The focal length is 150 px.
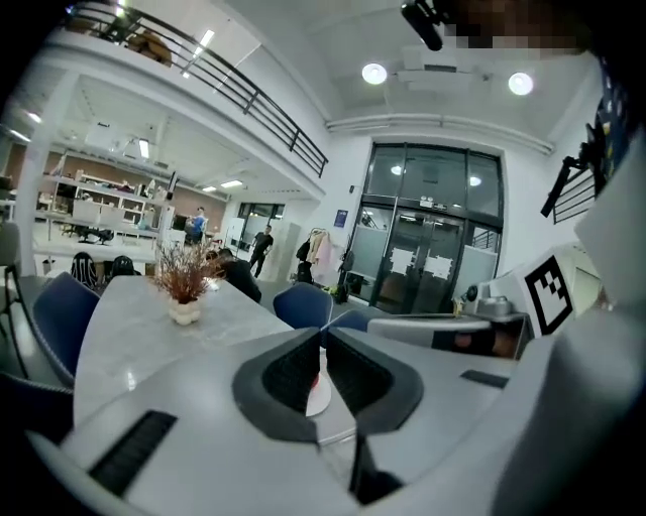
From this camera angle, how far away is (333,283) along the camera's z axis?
142.47 inches

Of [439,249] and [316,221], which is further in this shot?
[316,221]

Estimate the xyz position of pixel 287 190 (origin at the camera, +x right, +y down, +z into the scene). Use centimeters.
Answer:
(-111.5, -203.0, 453.7)

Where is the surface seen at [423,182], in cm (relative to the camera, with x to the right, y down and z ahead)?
(248.9, -178.9, 316.2)

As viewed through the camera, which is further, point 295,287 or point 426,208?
point 426,208

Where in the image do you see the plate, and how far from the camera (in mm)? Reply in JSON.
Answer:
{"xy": [317, 394], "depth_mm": 293}

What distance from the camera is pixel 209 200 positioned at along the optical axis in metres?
5.452

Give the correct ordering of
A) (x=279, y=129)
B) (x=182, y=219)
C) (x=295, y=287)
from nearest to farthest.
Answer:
(x=295, y=287) < (x=279, y=129) < (x=182, y=219)

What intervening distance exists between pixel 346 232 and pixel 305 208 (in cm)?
155.8

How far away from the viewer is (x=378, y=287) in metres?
3.471

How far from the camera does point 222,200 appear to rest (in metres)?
5.789

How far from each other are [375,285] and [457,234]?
7.272ft

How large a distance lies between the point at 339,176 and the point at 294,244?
90.11 inches

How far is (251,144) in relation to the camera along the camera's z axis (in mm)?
2124

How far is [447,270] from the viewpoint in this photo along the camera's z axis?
2741mm

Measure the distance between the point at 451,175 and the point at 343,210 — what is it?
288.6 cm

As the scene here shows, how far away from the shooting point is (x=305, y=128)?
3.239m

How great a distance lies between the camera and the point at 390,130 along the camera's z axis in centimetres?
327.4
